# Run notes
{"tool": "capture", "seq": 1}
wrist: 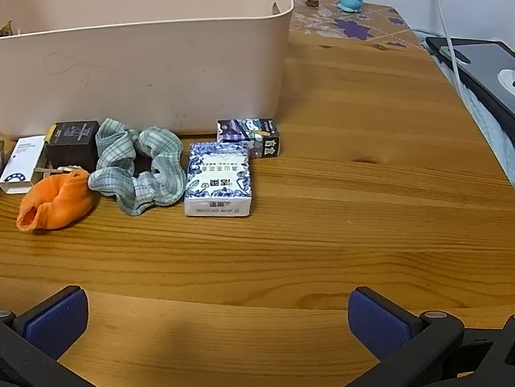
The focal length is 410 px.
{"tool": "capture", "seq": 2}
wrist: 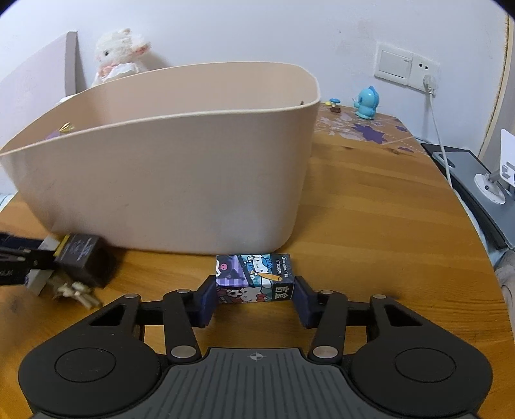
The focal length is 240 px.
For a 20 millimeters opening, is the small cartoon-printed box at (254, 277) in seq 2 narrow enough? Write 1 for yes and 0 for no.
0

